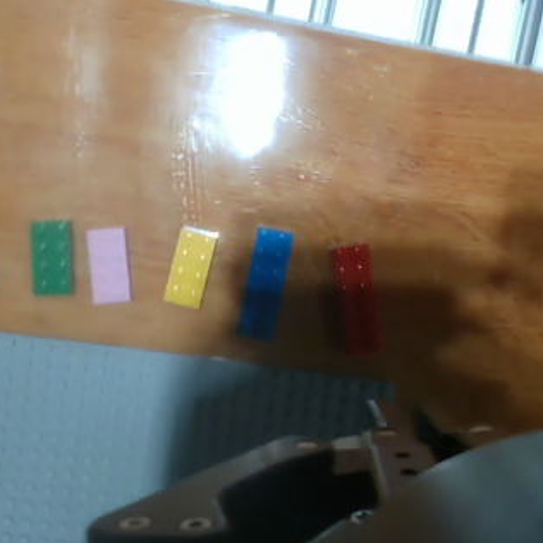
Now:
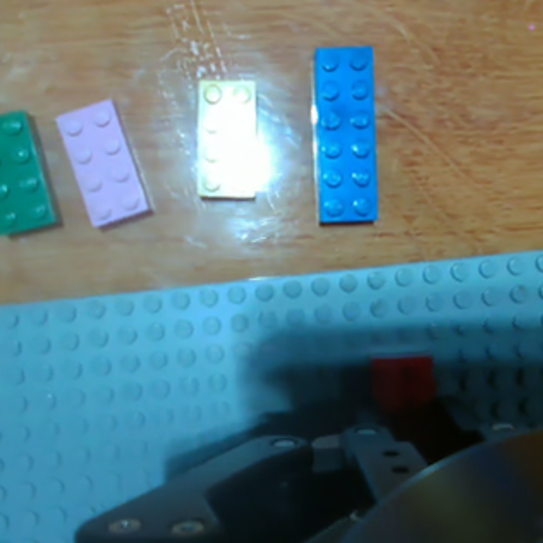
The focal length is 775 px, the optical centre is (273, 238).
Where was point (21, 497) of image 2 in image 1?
out of view
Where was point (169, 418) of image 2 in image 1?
out of view
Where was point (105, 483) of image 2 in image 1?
out of view
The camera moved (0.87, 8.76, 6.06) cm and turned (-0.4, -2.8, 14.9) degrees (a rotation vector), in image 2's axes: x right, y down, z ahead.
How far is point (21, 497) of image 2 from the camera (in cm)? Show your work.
Same point in image 1: out of view, so can't triangulate
Depth ≈ 21.8 cm
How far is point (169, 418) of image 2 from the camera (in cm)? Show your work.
Same point in image 1: out of view, so can't triangulate
Depth ≈ 22.0 cm
